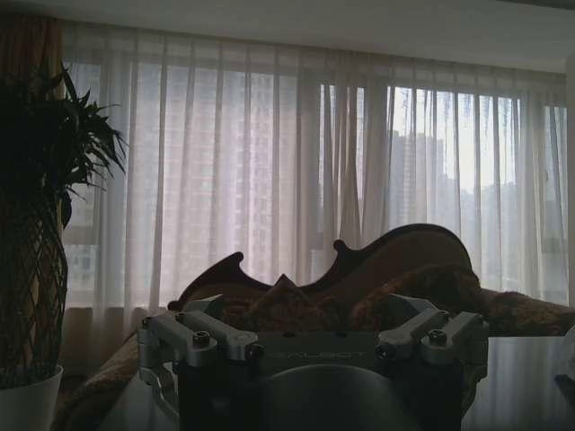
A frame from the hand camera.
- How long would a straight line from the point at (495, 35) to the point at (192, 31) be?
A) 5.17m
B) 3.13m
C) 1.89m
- C
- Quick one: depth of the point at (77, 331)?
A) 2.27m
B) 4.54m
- A
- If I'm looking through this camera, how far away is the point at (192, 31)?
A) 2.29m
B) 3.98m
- A
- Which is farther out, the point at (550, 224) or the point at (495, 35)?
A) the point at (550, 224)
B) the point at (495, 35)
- A
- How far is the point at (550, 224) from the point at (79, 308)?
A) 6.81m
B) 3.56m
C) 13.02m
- B
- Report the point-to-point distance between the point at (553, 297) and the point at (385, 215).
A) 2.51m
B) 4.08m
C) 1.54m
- C
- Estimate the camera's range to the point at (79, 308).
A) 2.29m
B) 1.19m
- A
